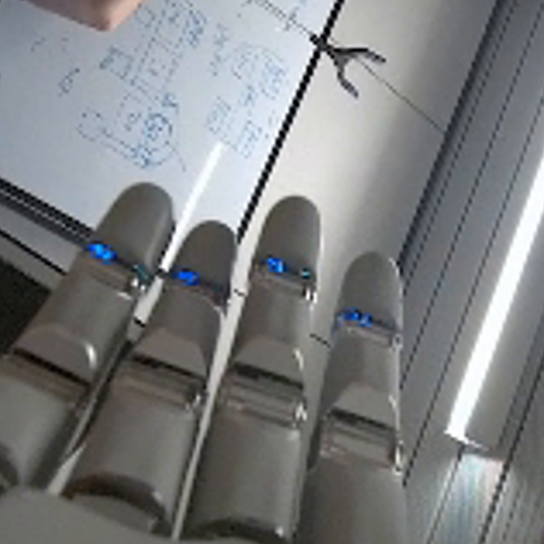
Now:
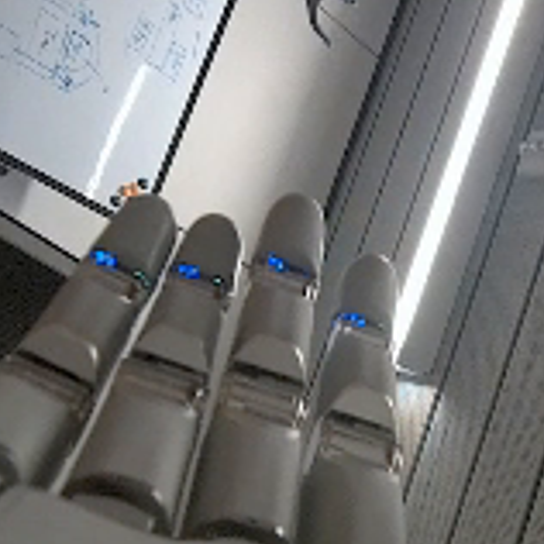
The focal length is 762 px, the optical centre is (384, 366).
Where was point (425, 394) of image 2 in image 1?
[490, 470]
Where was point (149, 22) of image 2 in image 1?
[226, 104]
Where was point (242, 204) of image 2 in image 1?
hidden
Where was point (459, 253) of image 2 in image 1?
[527, 323]
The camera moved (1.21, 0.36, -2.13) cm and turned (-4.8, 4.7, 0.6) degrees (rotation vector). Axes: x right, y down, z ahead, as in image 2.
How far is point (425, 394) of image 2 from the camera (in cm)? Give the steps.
Match in image 1: (490, 470)
Lens distortion: small, but non-square pixels can throw off triangulation
Depth: about 205.4 cm
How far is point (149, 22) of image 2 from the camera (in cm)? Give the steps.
Match in image 1: (226, 104)
Lens distortion: small, but non-square pixels can throw off triangulation
Depth: about 206.4 cm
